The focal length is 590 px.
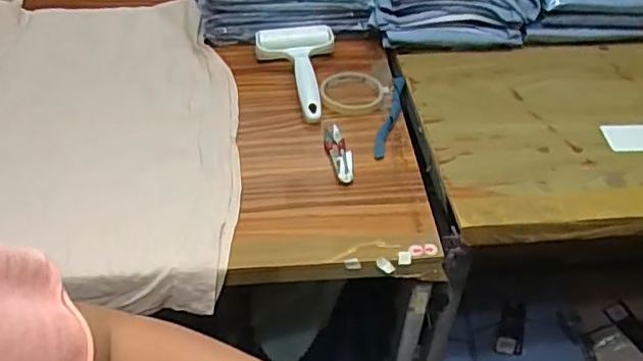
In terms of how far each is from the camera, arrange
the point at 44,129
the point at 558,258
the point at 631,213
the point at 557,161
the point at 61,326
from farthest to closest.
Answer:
the point at 558,258 → the point at 44,129 → the point at 557,161 → the point at 631,213 → the point at 61,326

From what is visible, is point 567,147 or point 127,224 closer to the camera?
point 127,224

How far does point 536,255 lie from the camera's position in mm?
1198

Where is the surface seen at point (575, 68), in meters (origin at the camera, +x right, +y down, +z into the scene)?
(0.375, -0.165, 0.873)

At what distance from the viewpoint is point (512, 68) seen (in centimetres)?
87.4

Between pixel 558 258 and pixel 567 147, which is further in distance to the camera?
pixel 558 258

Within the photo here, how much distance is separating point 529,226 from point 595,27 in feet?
1.42

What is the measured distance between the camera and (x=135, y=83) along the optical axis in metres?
0.88

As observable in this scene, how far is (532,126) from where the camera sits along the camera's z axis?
2.514 ft

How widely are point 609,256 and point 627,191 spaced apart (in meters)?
0.58

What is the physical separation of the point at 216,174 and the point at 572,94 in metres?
0.50

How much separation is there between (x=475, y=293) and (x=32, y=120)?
0.91m

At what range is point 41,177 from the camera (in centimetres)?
76.2

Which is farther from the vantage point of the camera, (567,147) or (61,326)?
(567,147)

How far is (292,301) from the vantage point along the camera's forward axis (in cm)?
94.5

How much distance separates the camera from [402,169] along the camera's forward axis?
72.0 cm

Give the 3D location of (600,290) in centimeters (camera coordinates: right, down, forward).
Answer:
(59.9, 23.6, 126.7)

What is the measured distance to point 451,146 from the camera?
73.5cm

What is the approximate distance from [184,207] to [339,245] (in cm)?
18.1

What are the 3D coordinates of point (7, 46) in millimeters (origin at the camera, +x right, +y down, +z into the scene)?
(-474, -203, 892)

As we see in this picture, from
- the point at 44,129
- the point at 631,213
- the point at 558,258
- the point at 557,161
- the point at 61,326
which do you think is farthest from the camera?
the point at 558,258

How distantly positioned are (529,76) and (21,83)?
2.425 feet

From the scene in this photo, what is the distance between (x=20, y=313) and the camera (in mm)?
281
